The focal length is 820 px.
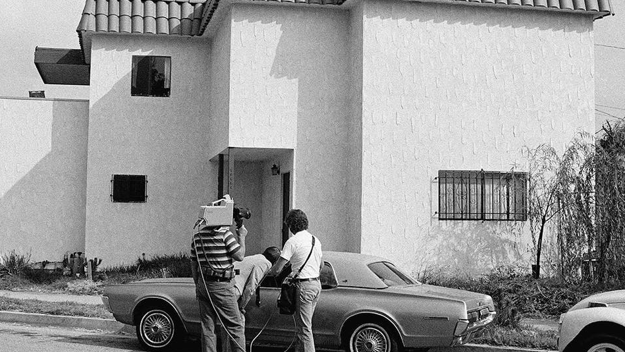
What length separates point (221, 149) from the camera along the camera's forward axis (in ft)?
54.7

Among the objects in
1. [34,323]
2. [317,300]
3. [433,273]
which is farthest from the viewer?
[433,273]

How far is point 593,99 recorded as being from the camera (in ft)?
53.4

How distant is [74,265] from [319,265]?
34.5 feet

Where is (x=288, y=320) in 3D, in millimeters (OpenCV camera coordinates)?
(-279, 1697, 9677)

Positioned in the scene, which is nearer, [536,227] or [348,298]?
[348,298]

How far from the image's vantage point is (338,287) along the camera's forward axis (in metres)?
9.70

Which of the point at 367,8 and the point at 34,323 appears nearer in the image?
the point at 34,323

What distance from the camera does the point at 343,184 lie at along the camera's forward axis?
16.2m

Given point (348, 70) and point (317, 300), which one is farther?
point (348, 70)

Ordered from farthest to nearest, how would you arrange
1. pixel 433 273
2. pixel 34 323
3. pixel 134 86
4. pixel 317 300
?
pixel 134 86, pixel 433 273, pixel 34 323, pixel 317 300

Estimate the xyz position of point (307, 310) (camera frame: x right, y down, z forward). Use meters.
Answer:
(-0.06, 1.42, 8.74)

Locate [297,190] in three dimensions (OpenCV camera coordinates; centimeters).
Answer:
(-30, 29, 1604)

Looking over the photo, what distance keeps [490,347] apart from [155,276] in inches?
334

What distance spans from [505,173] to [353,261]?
674cm

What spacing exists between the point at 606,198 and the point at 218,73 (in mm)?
8348

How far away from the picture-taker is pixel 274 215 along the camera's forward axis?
18.1 metres

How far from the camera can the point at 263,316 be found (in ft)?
32.0

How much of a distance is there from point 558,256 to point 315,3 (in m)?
6.58

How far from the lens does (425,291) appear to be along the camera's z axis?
31.9ft

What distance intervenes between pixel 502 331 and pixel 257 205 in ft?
31.6

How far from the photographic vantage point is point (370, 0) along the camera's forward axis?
1551cm

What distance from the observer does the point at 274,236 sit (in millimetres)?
18283
